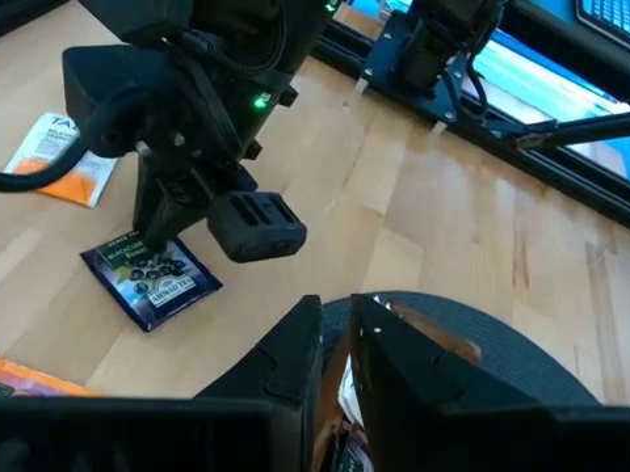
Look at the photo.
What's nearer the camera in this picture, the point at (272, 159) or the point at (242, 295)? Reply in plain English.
The point at (242, 295) is nearer.
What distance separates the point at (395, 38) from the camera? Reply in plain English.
Roughly 22.6 inches.
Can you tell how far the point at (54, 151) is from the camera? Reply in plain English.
12.2 inches from the camera.
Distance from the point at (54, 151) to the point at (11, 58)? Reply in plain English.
Estimated: 4.6 inches.
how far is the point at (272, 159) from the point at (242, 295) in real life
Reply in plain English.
Best guess: 5.9 inches.
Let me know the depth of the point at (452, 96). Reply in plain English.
Estimated at 20.9 inches.
